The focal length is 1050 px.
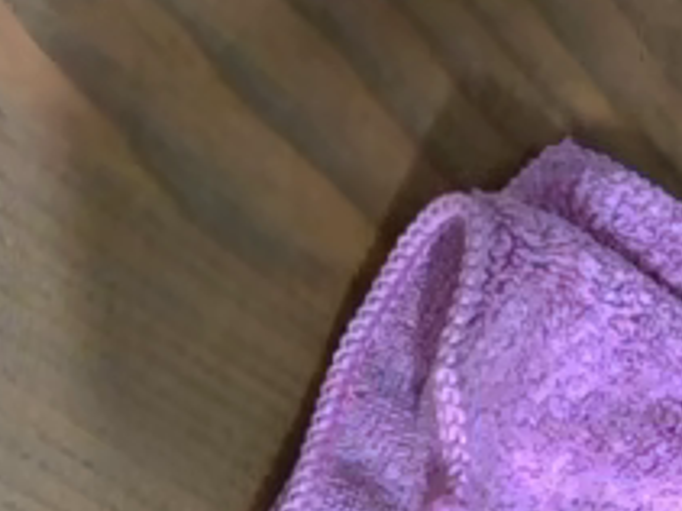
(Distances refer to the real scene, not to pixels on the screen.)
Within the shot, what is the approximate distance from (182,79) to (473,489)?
86mm

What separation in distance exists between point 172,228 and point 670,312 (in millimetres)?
89

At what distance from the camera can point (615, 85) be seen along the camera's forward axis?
0.647 ft

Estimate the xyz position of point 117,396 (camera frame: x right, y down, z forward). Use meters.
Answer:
(-0.037, 0.023, 0.171)

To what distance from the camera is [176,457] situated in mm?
176

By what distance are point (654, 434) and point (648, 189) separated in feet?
0.146

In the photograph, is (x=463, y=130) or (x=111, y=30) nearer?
(x=111, y=30)

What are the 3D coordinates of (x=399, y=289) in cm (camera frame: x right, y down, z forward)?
(1.0, 0.6, 18.0)

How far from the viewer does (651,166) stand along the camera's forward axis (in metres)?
0.204

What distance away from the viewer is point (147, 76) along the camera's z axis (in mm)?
163

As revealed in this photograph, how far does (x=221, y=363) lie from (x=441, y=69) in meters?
0.063

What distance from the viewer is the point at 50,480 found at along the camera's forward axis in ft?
0.552

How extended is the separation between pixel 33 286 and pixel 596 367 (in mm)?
97

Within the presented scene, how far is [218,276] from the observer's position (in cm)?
17.4

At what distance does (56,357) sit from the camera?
0.165 metres

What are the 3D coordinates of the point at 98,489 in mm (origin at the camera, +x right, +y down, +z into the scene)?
(-40, 39, 172)

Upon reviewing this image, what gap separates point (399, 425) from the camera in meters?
0.184

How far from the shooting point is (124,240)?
16.6cm

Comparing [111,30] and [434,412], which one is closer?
[111,30]
